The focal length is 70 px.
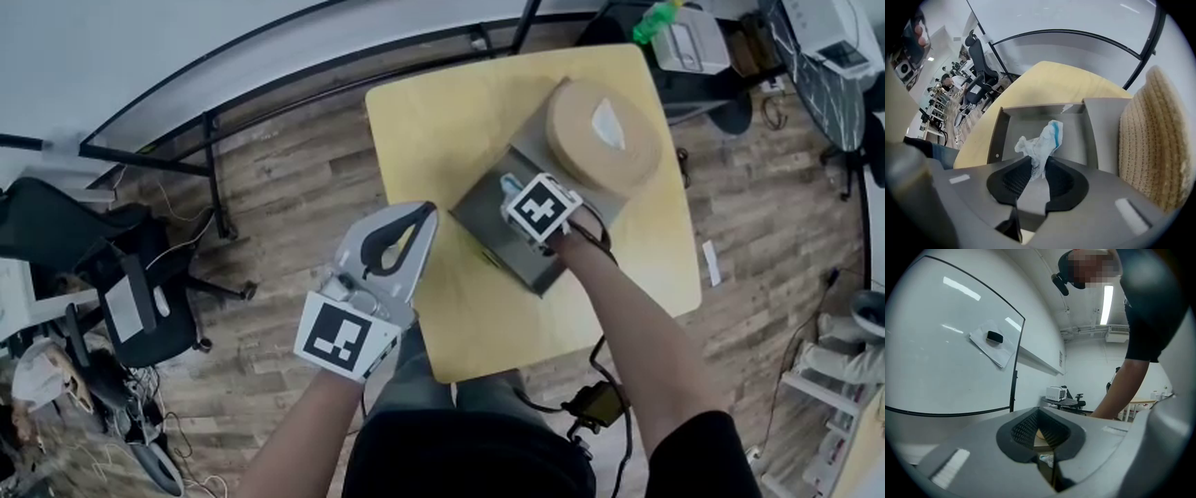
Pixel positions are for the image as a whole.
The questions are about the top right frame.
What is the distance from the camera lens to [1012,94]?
225mm

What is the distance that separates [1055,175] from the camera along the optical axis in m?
0.08

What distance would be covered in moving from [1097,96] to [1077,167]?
0.571ft

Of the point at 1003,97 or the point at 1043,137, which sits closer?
the point at 1043,137

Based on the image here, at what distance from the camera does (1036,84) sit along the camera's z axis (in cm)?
21.7

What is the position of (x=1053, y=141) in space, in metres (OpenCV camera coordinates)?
(0.018, 0.026, 0.102)

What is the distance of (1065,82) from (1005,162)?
0.23 m

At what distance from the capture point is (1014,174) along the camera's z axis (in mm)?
67

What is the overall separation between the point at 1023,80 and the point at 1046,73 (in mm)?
85

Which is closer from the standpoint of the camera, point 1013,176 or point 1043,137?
point 1013,176

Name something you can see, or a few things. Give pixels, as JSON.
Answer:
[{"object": "box floor", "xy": [1074, 141]}]

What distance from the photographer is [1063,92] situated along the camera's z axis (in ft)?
0.59

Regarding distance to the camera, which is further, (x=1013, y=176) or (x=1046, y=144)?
(x=1046, y=144)

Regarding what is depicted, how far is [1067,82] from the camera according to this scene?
7.49 inches

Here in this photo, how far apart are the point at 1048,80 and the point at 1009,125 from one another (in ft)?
0.59

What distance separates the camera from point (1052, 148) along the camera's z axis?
0.10 meters

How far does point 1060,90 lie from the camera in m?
0.18

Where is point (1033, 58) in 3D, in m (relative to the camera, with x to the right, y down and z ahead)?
(-0.092, -0.868, 0.796)
